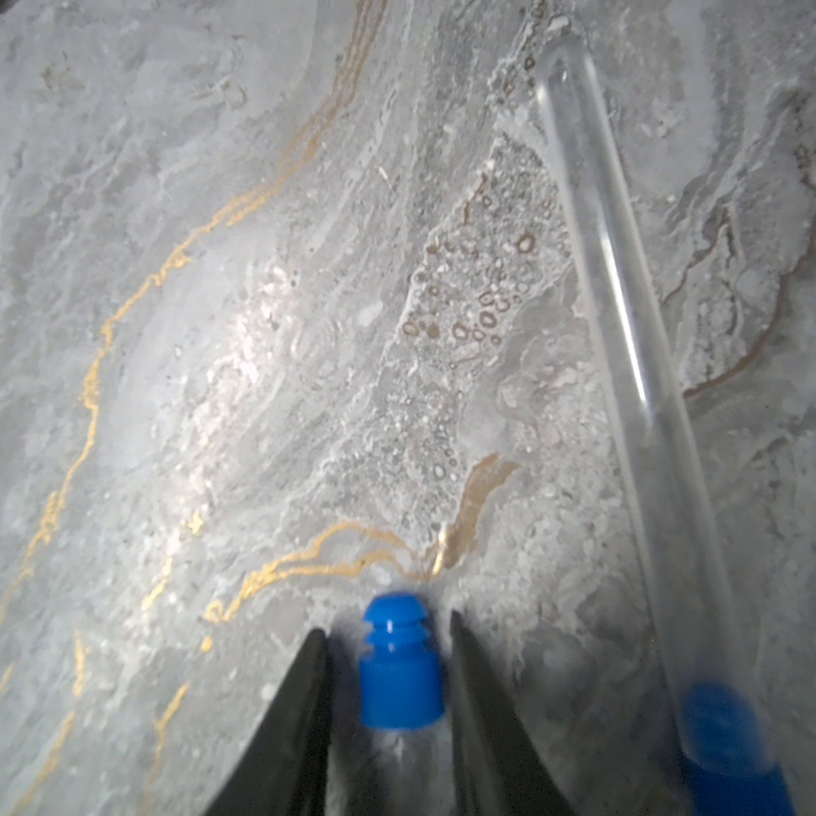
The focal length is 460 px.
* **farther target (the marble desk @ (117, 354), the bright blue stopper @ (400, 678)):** The marble desk.
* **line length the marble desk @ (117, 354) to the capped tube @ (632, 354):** 12.0 centimeters.
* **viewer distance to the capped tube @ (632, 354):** 10.5 centimeters.
